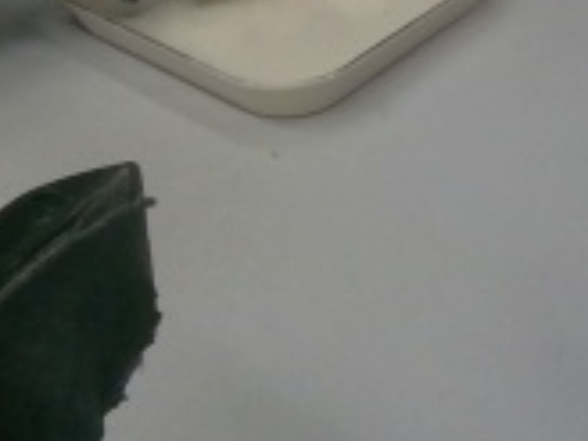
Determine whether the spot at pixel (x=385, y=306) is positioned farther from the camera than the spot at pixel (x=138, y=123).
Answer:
No.
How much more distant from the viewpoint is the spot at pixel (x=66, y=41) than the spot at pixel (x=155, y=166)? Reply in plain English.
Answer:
About 6.7cm.
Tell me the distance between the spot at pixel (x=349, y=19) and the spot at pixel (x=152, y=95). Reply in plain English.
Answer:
About 8.9cm apart.
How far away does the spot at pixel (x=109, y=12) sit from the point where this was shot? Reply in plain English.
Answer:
About 35.3cm.
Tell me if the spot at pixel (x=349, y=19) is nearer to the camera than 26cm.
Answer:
No.
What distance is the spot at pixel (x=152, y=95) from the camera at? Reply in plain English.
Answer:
Somewhere near 30.7cm.
